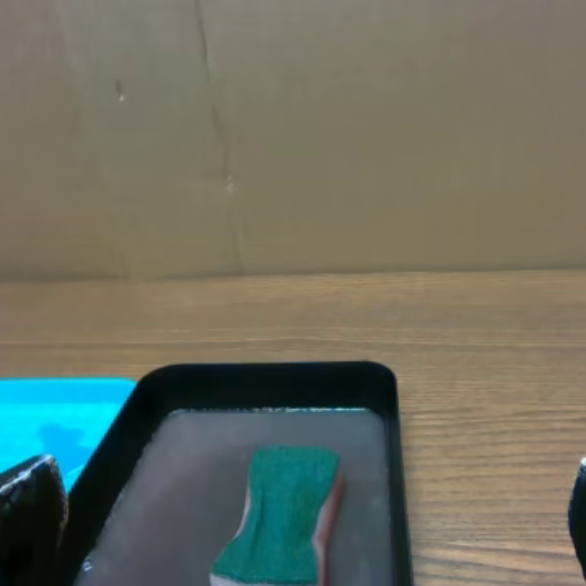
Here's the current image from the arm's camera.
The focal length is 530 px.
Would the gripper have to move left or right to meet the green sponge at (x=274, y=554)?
Left
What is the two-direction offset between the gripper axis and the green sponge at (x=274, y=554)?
Left by 21 mm / down by 157 mm
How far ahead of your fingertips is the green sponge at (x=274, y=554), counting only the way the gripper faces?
112 mm
